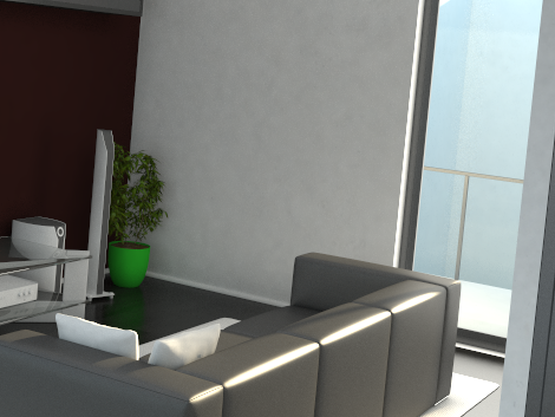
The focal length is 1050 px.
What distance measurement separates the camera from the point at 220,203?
7789mm

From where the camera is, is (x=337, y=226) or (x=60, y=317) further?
(x=337, y=226)

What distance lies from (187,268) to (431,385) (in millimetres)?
2855

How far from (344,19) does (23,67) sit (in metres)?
2.22

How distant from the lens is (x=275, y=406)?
398cm

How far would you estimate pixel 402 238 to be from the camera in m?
7.25

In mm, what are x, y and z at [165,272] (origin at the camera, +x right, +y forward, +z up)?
(-859, 8073, -488)

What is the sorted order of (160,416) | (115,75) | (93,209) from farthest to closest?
(115,75) → (93,209) → (160,416)

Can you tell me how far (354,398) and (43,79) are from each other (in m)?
3.56

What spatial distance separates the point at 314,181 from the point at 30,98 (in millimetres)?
2060

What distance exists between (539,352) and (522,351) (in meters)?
0.03

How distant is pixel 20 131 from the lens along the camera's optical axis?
6.99 meters

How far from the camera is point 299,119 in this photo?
24.3ft

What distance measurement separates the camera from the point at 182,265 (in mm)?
7995

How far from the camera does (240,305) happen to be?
752 cm

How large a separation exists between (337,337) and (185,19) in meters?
3.99

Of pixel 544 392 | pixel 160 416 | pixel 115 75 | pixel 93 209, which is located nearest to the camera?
pixel 544 392

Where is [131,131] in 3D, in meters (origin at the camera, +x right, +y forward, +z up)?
(-1.14, 8.12, 0.60)

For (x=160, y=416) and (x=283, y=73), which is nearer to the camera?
(x=160, y=416)

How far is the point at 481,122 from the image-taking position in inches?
272

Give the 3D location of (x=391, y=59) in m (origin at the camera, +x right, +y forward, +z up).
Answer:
(0.76, 7.06, 1.00)

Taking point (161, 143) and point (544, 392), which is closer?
point (544, 392)

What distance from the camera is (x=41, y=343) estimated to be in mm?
3844
